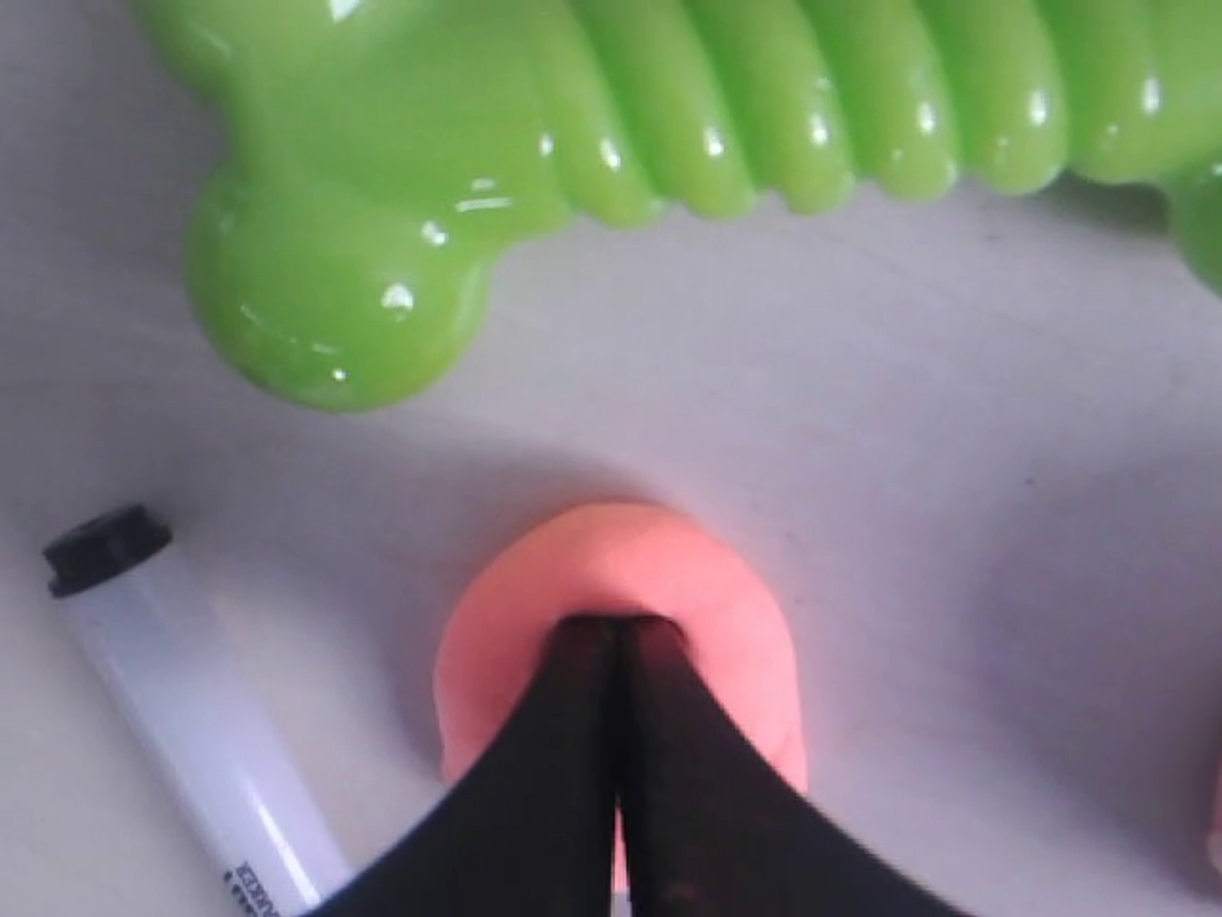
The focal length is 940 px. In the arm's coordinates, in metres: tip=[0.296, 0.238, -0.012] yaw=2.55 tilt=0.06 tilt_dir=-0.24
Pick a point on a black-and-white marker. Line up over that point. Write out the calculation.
Black-and-white marker: at (182, 721)
Going straight down, the gripper lands at: (622, 641)
Offset right in the picture ≈ -0.057 m
Offset up in the picture ≈ -0.007 m
Picture right, in the arm's axes = (cos(yaw), sin(yaw)) = (cos(2.55), sin(2.55)) = (-0.830, 0.558)
Picture up, in the arm's axes = (-sin(yaw), cos(yaw)) = (-0.558, -0.830)
Move = offset right · picture right + offset up · picture up = -0.057 · (-0.830, 0.558) + (-0.007) · (-0.558, -0.830) = (0.051, -0.026) m
New position = tip + move = (0.296, 0.238) + (0.051, -0.026) = (0.347, 0.212) m
Distance to move = √(0.051² + (-0.026)²) = 0.057 m
Lined up before moving (within 0.02 m)? 0.057 ≥ 0.02, so no
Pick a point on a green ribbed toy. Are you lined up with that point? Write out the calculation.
Green ribbed toy: at (629, 115)
Going straight down, the gripper lands at: (622, 641)
Offset right in the picture ≈ -0.001 m
Offset up in the picture ≈ 0.069 m
Picture right, in the arm's axes = (cos(yaw), sin(yaw)) = (cos(2.55), sin(2.55)) = (-0.830, 0.558)
Picture up, in the arm's axes = (-sin(yaw), cos(yaw)) = (-0.558, -0.830)
Move = offset right · picture right + offset up · picture up = -0.001 · (-0.830, 0.558) + 0.069 · (-0.558, -0.830) = (-0.038, -0.058) m
New position = tip + move = (0.296, 0.238) + (-0.038, -0.058) = (0.258, 0.180) m
Distance to move = √((-0.038)² + (-0.058)²) = 0.069 m
Lined up (within 0.02 m)? 0.069 ≥ 0.02, so no
